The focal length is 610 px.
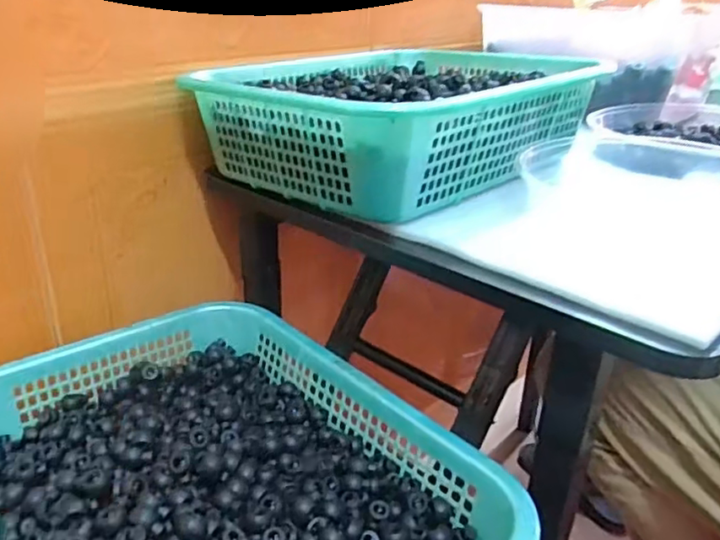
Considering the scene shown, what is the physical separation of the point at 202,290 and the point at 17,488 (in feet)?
1.010

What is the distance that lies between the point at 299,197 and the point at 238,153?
0.079 metres

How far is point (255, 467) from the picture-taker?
427 mm

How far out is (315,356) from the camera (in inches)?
21.32

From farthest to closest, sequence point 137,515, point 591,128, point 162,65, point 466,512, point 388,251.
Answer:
point 591,128 → point 162,65 → point 388,251 → point 466,512 → point 137,515

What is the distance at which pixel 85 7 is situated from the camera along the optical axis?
0.500 m

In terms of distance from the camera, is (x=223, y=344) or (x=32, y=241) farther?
(x=223, y=344)

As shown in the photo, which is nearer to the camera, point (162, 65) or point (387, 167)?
point (387, 167)

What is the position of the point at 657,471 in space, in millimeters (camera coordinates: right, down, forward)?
(285, 193, 610)

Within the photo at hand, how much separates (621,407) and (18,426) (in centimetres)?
55.9

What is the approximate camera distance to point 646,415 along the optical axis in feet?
2.001

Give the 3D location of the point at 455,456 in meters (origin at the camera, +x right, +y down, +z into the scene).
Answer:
(0.066, 0.131, 0.436)

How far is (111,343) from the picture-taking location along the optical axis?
1.795ft

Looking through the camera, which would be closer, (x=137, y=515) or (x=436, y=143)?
(x=137, y=515)

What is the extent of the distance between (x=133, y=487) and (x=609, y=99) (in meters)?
0.714

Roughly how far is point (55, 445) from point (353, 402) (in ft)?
0.764

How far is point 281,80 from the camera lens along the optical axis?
64.8 cm

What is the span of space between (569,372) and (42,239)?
1.492ft

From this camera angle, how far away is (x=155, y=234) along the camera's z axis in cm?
62.2

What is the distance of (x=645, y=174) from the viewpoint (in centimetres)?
63.5

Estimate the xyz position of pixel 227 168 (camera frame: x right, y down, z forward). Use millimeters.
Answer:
(-128, -98, 583)

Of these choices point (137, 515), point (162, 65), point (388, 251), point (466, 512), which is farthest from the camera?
point (162, 65)

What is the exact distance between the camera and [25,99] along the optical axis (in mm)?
495
